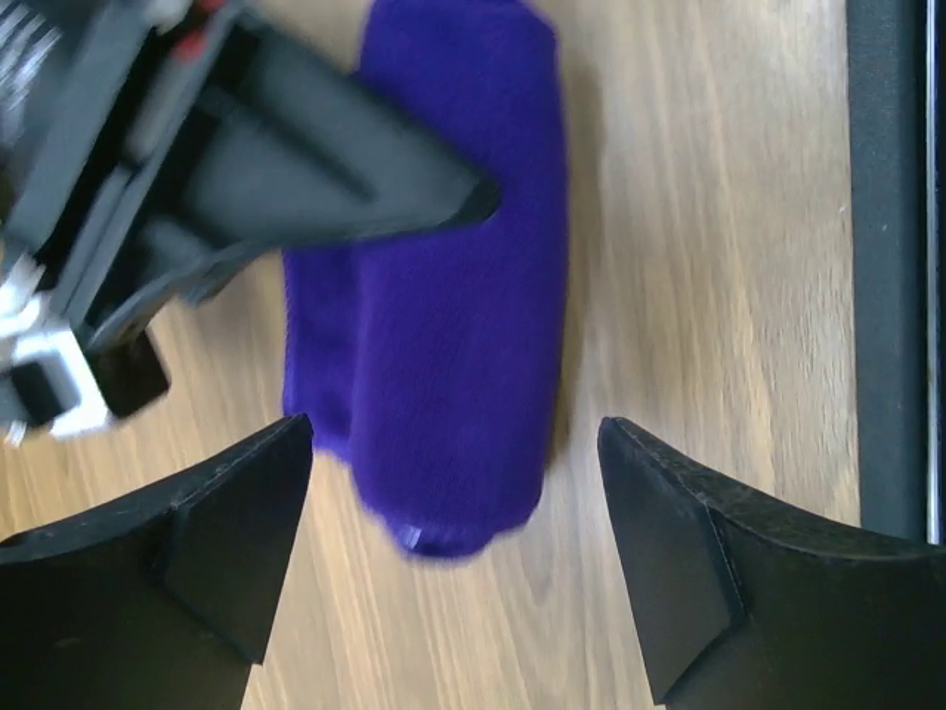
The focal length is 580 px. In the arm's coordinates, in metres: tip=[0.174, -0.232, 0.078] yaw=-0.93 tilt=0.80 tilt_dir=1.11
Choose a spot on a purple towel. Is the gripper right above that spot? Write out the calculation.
Purple towel: at (444, 295)
Where the gripper would land: (501, 398)
Gap right in the image ≈ -0.015 m
Gap up in the image ≈ 0.031 m
Image right, in the arm's axes = (cos(yaw), sin(yaw)) = (cos(-0.93), sin(-0.93)) = (0.598, -0.802)
Image up, in the arm's axes = (-sin(yaw), cos(yaw)) = (0.802, 0.598)
Move = gap right * image right + gap up * image up = -0.015 * (0.598, -0.802) + 0.031 * (0.802, 0.598) = (0.016, 0.031) m
New position = tip + move = (0.174, -0.232) + (0.016, 0.031) = (0.190, -0.201) m
Distance to move = sqrt(0.016^2 + 0.031^2) = 0.035 m
Lined up (within 0.02 m)? 0.035 >= 0.02, so no
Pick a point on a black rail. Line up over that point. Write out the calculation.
Black rail: at (896, 268)
Where the gripper would land: (501, 398)
Gap right in the image ≈ 0.104 m
Gap up in the image ≈ 0.039 m
Image right, in the arm's axes = (cos(yaw), sin(yaw)) = (cos(-0.93), sin(-0.93)) = (0.598, -0.802)
Image up, in the arm's axes = (-sin(yaw), cos(yaw)) = (0.802, 0.598)
Move = gap right * image right + gap up * image up = 0.104 * (0.598, -0.802) + 0.039 * (0.802, 0.598) = (0.093, -0.060) m
New position = tip + move = (0.174, -0.232) + (0.093, -0.060) = (0.267, -0.292) m
Distance to move = sqrt(0.093^2 + (-0.060)^2) = 0.111 m
Lined up to begin with (within 0.02 m)? 0.111 >= 0.02, so no
